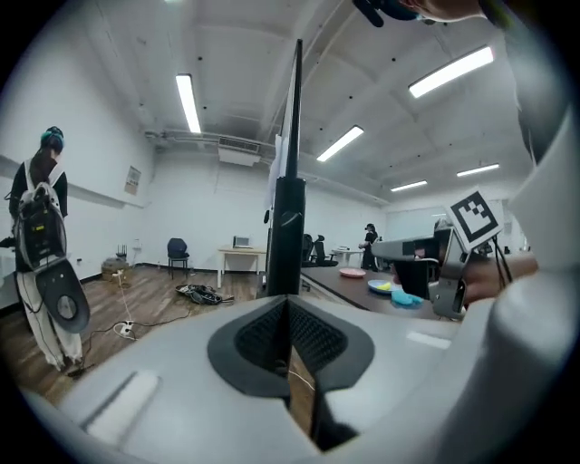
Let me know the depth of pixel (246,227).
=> 349.4 centimeters
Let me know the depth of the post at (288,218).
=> 15.9 centimeters
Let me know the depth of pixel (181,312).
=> 134.0 centimeters
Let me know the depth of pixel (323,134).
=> 307.1 centimeters
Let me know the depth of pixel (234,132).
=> 288.2 centimeters
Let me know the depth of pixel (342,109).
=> 220.7 centimeters
